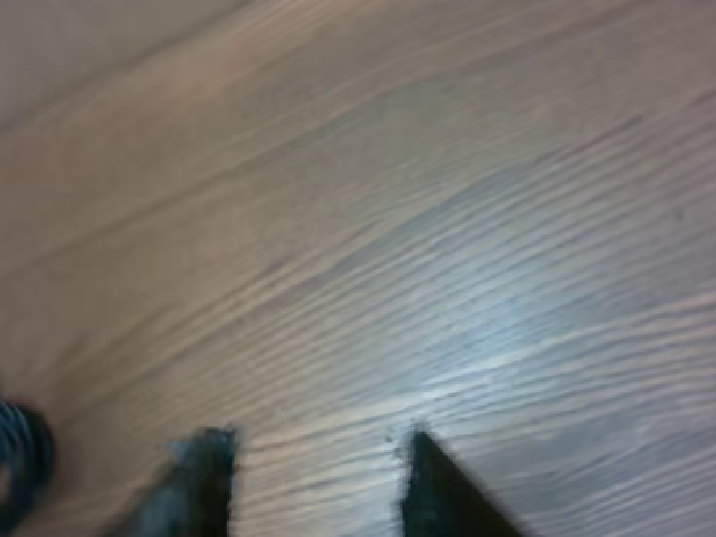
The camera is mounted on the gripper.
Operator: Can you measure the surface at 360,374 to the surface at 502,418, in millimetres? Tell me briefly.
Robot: The surface at 360,374 and the surface at 502,418 are 93 mm apart.
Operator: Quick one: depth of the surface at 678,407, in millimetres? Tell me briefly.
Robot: From the lens, the surface at 678,407 is about 308 mm away.
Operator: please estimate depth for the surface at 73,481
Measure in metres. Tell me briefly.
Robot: The surface at 73,481 is at a depth of 0.379 m.
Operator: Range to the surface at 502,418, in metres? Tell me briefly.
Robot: From where the picture was taken, the surface at 502,418 is about 0.327 m away.
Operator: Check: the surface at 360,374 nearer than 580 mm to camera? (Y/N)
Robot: Y
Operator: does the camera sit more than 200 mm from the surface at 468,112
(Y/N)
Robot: Y
